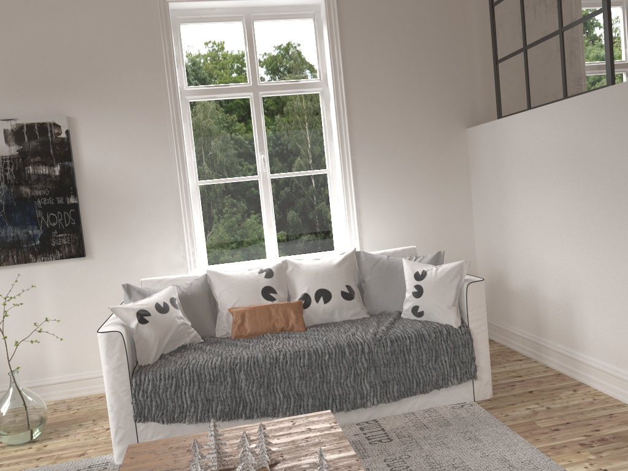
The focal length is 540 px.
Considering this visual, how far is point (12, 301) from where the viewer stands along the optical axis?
3.48 meters

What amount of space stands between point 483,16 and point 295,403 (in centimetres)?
306

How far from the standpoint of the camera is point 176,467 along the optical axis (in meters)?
1.83

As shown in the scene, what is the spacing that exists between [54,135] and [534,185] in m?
2.98

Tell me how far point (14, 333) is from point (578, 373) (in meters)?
3.42

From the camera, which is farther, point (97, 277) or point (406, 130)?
point (406, 130)

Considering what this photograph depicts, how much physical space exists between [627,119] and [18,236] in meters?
3.47

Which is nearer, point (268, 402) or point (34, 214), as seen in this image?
point (268, 402)

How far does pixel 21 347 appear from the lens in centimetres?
350

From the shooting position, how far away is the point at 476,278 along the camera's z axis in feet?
9.40

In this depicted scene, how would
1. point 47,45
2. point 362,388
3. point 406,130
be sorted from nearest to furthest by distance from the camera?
point 362,388, point 47,45, point 406,130

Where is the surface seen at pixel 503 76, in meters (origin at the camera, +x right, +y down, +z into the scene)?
(1.28, -1.07, 3.65)

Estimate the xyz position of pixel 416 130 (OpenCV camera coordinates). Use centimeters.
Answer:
(74, -76, 392)

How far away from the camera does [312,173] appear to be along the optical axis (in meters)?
3.99

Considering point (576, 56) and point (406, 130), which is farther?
point (406, 130)

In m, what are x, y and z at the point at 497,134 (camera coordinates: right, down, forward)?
(1.21, -0.67, 3.59)

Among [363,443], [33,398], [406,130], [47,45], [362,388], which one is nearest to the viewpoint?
[363,443]

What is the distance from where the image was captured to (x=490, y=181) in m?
3.73

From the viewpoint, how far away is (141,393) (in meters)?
2.51

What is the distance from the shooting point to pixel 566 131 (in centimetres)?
290

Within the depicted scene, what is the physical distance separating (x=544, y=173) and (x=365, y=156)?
48.0 inches

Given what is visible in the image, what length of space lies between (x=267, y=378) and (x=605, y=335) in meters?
1.73

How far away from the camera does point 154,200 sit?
142 inches
